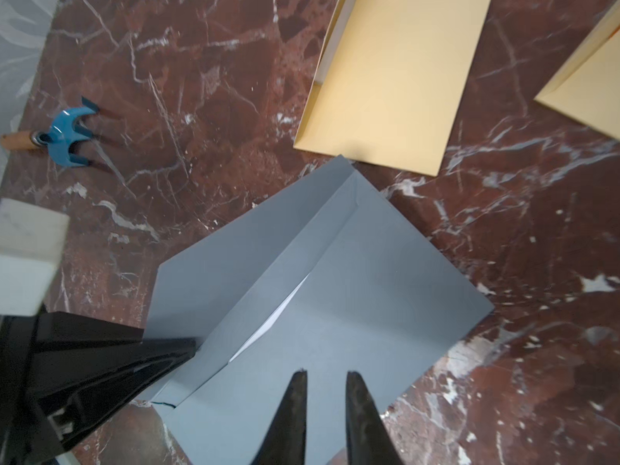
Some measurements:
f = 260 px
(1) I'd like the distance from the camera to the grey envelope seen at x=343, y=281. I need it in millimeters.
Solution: 171 millimeters
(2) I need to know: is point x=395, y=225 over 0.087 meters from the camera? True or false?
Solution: true
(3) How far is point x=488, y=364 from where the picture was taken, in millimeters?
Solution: 139 millimeters
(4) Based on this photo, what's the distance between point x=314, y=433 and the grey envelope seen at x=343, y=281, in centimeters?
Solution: 9.6 centimeters
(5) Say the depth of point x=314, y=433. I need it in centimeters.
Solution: 17.2 centimeters
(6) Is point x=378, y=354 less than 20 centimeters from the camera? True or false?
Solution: true
